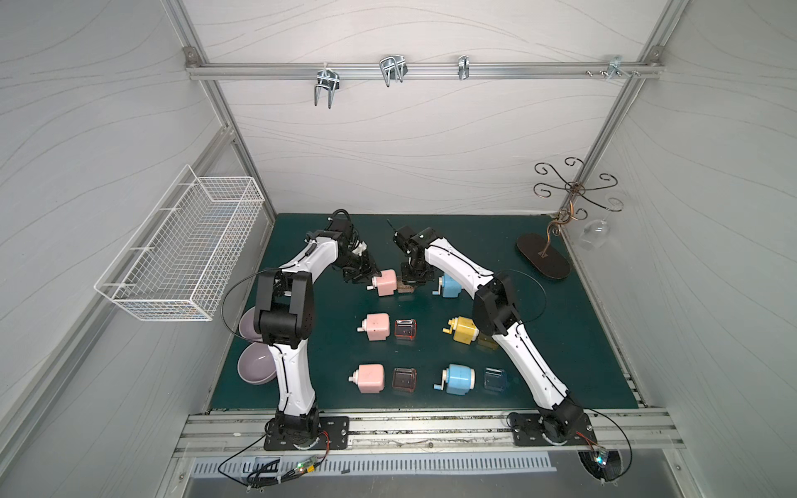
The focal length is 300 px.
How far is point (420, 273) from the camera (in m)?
0.87
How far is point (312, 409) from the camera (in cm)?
66.6
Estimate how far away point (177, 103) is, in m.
0.77
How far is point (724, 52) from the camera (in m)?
0.64
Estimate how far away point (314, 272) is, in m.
0.61
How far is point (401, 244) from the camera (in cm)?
87.1
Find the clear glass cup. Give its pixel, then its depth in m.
(593, 233), 0.895 m
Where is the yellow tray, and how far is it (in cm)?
(484, 340), 90.4 cm
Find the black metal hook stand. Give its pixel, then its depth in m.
(549, 259), 1.077 m
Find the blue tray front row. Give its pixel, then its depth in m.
(494, 379), 0.838 m
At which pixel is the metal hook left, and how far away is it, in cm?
(328, 79), 79.9 cm
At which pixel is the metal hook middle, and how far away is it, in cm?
(392, 67), 78.3 cm
